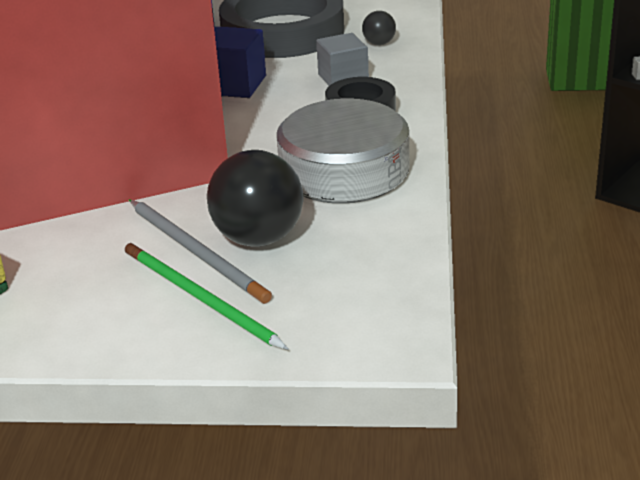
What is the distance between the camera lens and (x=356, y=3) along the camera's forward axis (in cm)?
99.2

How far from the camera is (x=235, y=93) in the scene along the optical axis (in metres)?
0.844

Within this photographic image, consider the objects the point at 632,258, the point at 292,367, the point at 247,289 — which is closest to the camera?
the point at 292,367

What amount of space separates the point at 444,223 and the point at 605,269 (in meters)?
1.493

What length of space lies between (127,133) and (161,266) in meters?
0.100

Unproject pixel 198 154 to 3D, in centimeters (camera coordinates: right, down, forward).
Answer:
(-7.8, -5.5, 72.8)

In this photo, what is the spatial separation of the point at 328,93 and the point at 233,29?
0.105 metres

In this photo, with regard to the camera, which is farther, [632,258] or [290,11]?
[632,258]

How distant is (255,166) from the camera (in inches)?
25.41

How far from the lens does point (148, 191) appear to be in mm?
729

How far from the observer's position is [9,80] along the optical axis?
0.660m

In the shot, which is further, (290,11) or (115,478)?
(115,478)

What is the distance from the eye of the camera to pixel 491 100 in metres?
2.713

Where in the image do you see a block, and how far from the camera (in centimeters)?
(240,60), 82.8 centimeters

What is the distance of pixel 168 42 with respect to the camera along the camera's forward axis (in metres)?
0.683

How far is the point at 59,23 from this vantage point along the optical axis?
65.3cm

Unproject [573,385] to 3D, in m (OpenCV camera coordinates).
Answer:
(0.410, 0.236, 1.842)
